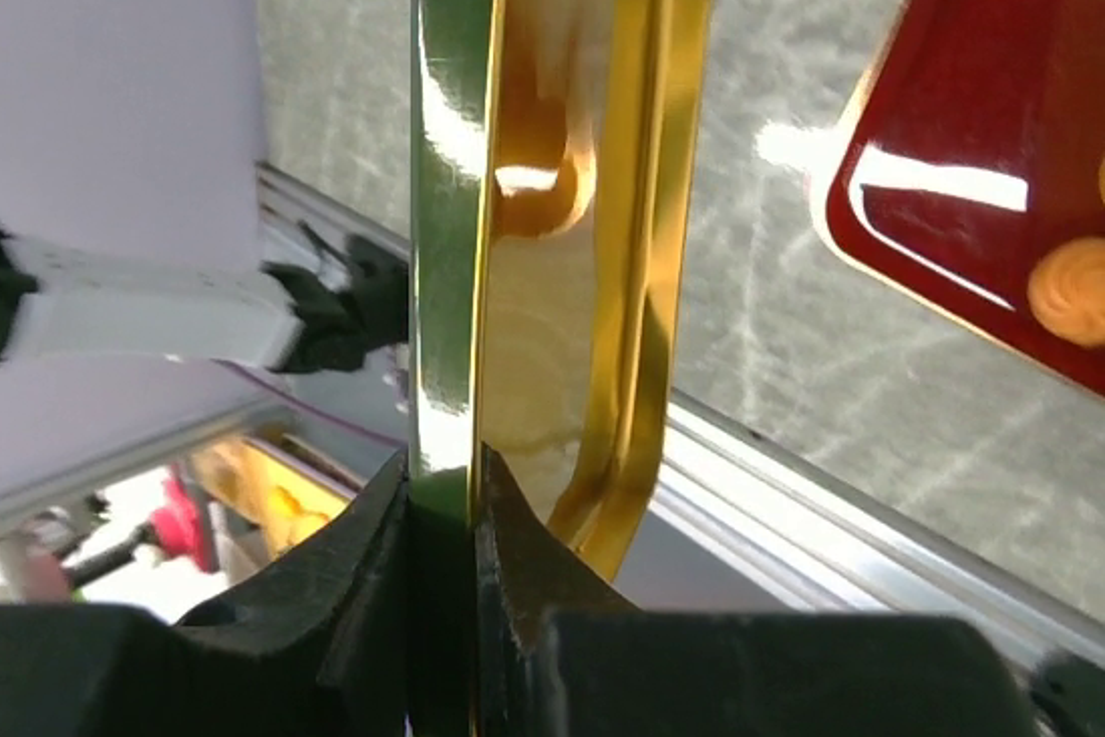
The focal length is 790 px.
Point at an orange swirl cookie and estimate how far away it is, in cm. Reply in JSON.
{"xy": [1067, 282], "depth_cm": 30.4}
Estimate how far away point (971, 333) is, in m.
0.351
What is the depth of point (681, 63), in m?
0.208
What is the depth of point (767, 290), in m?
0.426
